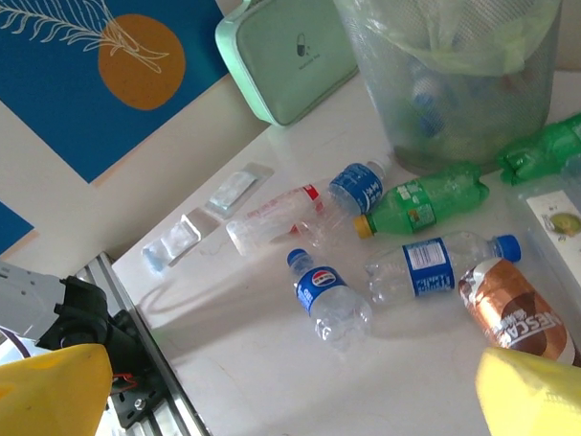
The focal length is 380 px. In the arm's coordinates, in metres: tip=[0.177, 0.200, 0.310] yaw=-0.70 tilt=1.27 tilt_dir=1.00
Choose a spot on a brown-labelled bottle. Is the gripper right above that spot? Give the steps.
Brown-labelled bottle: pixel (510, 310)
Going straight down, the gripper lands: below the image
Gap right in the image ≈ 0.097 m
Gap up in the image ≈ 0.131 m
Image right, in the arm's axes = (cos(yaw), sin(yaw)) = (cos(-0.70), sin(-0.70)) = (0.765, -0.644)
Image up, in the arm's axes = (-sin(yaw), cos(yaw)) = (0.644, 0.765)
Move = gap right × image right + gap up × image up = 0.097 × (0.765, -0.644) + 0.131 × (0.644, 0.765) = (0.159, 0.038) m
Goal = tip + move = (0.177, 0.200) + (0.159, 0.038) = (0.336, 0.238) m
Length of the move = √(0.159² + 0.038²) = 0.163 m
Lined up (within 0.02 m)? 0.163 ≥ 0.02, so no
